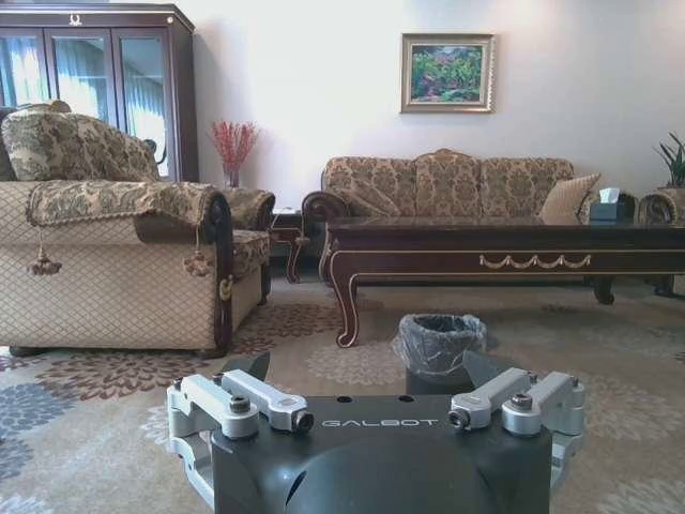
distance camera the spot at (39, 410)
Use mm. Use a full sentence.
From the viewpoint of this photo, the spot at (39, 410) is 1222 millimetres away.
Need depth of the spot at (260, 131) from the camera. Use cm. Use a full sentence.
From where the picture was taken, the spot at (260, 131) is about 369.4 centimetres away.
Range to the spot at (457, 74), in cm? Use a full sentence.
The spot at (457, 74) is at a depth of 359.8 centimetres.
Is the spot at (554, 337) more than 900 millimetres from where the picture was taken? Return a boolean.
True
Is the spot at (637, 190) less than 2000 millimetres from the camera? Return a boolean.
False
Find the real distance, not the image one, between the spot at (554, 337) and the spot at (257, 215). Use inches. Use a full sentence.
The 3D distance between the spot at (554, 337) and the spot at (257, 215) comes to 61.7 inches.
